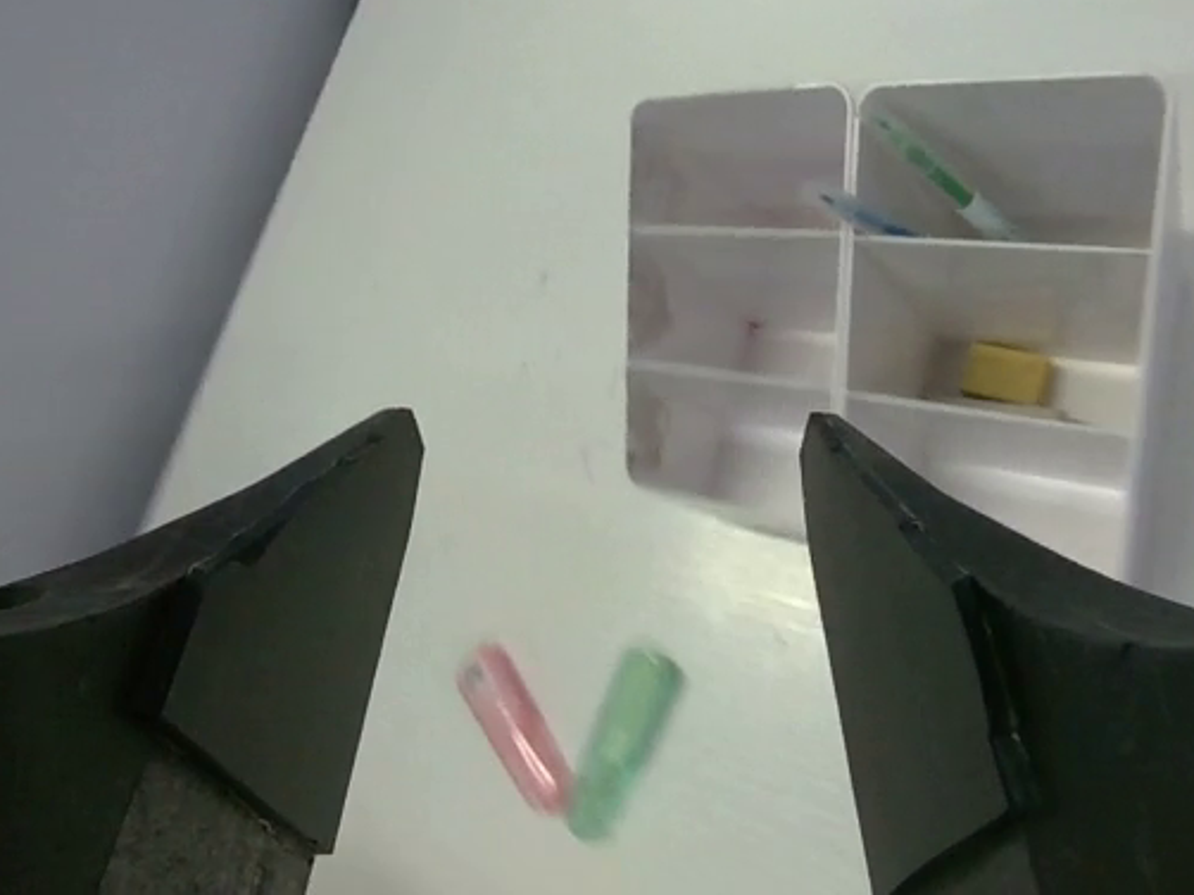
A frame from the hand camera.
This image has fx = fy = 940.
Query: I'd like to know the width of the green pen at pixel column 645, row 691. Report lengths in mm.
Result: The green pen at pixel column 645, row 691 is roughly 28 mm across.
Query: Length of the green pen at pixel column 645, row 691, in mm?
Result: The longest visible dimension of the green pen at pixel column 645, row 691 is 88 mm.
